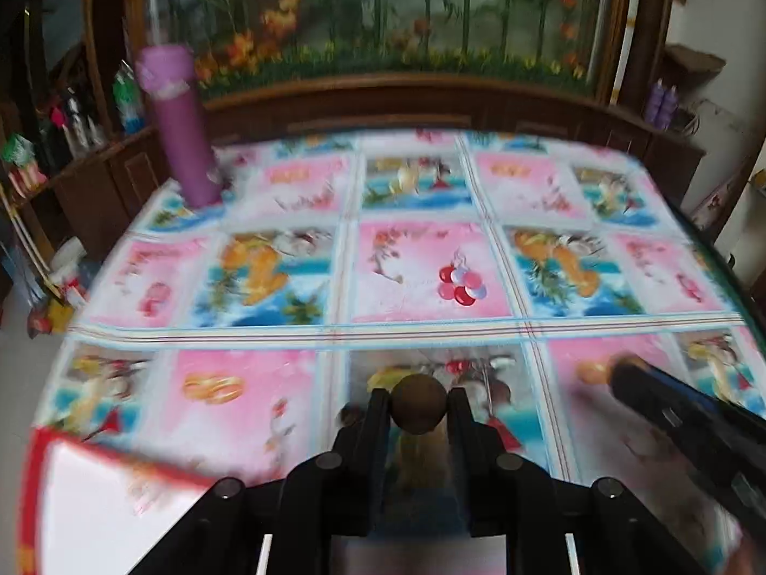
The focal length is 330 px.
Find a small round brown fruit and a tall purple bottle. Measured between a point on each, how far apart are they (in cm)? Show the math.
Small round brown fruit: pixel (420, 405), depth ≈ 10.8 cm
Tall purple bottle: pixel (181, 127), depth ≈ 26.3 cm
Offset in the image plane ≈ 36.2 cm
Depth offset = 26.3 - 10.8 = 15.5 cm
Straight-line distance = √(offset in the image plane² + depth offset²) = √(36.2² + 15.5²) = 39.4 cm
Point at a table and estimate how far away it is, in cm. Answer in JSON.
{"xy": [430, 284], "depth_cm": 27.0}
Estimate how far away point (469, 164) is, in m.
0.40
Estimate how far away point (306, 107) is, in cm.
91.8
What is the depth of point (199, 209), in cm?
34.3
